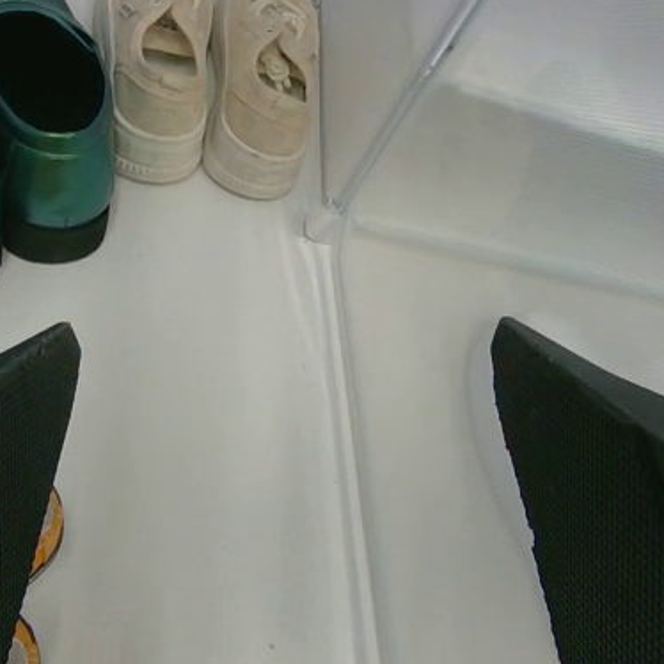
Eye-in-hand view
(1) If the white sneaker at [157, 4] were pushed directly toward the centre of the photo, which way would it move in the image, right or left?
Solution: right
(2) Which side of centre, right or left, is the only one the white sneaker is absent from?
Solution: right
